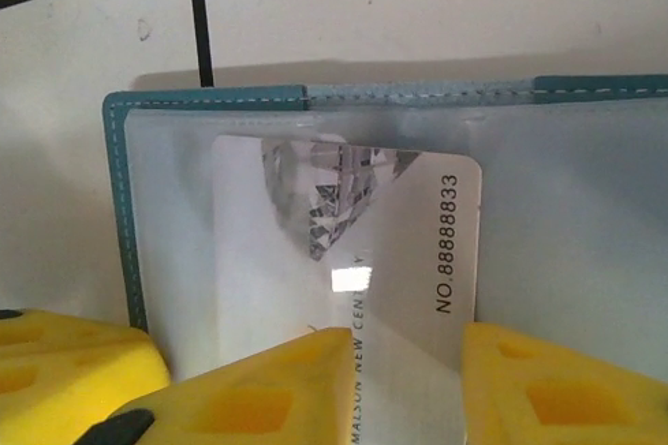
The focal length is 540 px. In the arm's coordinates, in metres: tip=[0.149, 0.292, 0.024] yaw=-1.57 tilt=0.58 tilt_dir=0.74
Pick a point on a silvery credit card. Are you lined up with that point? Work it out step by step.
Silvery credit card: pixel (368, 220)
Going straight down, the gripper lands at: (417, 345)
Error right in the picture ≈ -0.009 m
Error up in the picture ≈ 0.023 m
Picture right, in the arm's axes = (cos(yaw), sin(yaw)) = (cos(-1.57), sin(-1.57)) = (0.001, -1.000)
Picture up, in the arm's axes = (-sin(yaw), cos(yaw)) = (1.000, 0.001)
Move = error right × picture right + error up × picture up = -0.009 × (0.001, -1.000) + 0.023 × (1.000, 0.001) = (0.023, 0.009) m
New position = tip + move = (0.149, 0.292) + (0.023, 0.009) = (0.172, 0.301) m
Distance to move = √(0.023² + 0.009²) = 0.025 m
Lined up (within 0.02 m)? 0.025 ≥ 0.02, so no
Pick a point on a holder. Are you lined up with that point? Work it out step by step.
Holder: pixel (204, 104)
Going straight down, the gripper lands at: (417, 345)
Error right in the picture ≈ -0.054 m
Error up in the picture ≈ 0.046 m
Picture right, in the arm's axes = (cos(yaw), sin(yaw)) = (cos(-1.57), sin(-1.57)) = (0.001, -1.000)
Picture up, in the arm's axes = (-sin(yaw), cos(yaw)) = (1.000, 0.001)
Move = error right × picture right + error up × picture up = -0.054 × (0.001, -1.000) + 0.046 × (1.000, 0.001) = (0.046, 0.054) m
New position = tip + move = (0.149, 0.292) + (0.046, 0.054) = (0.195, 0.346) m
Distance to move = √(0.046² + 0.054²) = 0.071 m
Lined up (within 0.02 m)? 0.071 ≥ 0.02, so no
